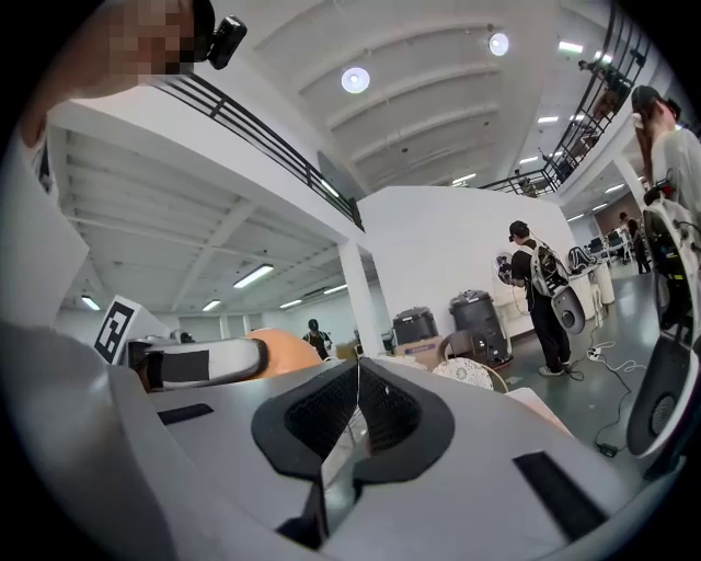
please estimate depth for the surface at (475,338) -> approximately 165 centimeters
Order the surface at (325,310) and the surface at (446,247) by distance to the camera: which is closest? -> the surface at (446,247)
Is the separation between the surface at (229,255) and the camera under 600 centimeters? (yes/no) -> yes
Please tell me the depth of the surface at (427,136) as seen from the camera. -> approximately 412 centimeters
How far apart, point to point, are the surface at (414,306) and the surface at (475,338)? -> approximately 122 centimeters
